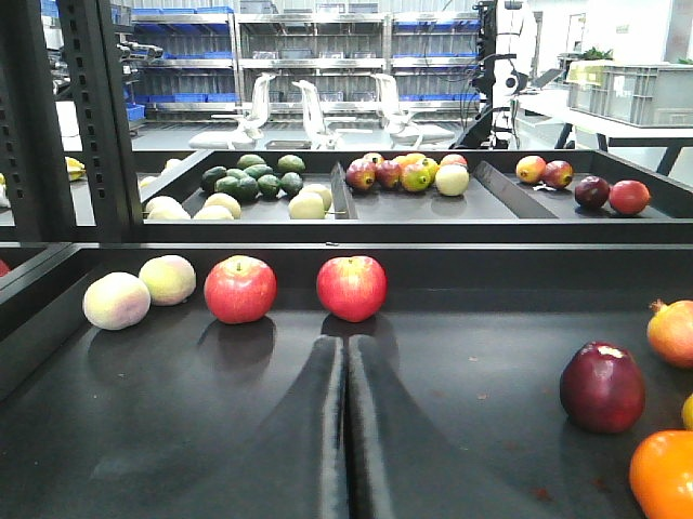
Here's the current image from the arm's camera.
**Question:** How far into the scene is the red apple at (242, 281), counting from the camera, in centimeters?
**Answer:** Approximately 71.5 centimeters.

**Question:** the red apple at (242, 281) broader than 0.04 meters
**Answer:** Yes.

